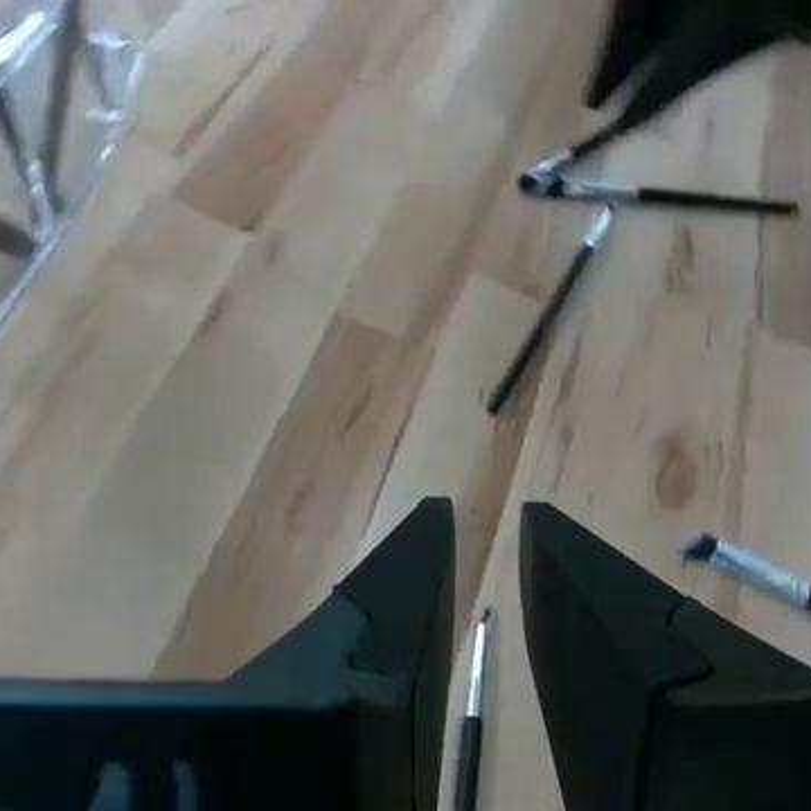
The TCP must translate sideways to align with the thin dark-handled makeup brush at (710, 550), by 9.6cm to the right.
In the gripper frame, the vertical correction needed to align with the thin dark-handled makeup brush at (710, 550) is 9.0cm down.
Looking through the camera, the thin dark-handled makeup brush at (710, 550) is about 28.0cm away.
